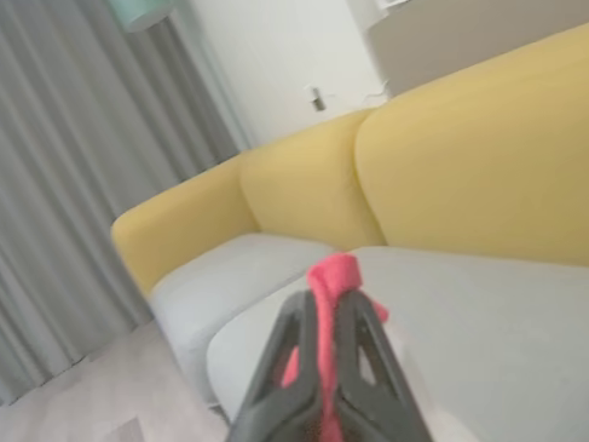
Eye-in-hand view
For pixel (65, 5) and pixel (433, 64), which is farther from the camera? pixel (65, 5)
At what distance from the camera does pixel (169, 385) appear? 2.33 m
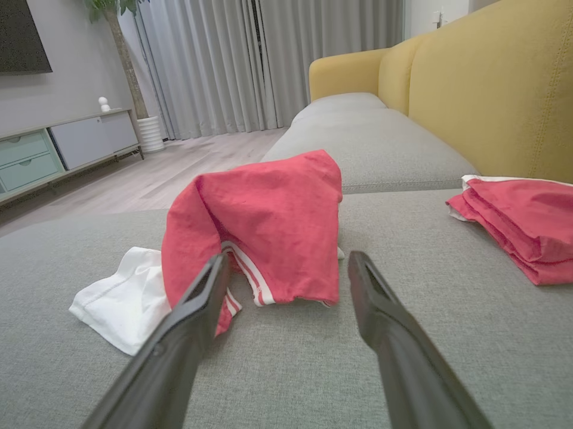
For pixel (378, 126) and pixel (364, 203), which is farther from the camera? pixel (378, 126)
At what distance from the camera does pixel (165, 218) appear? 0.46 m
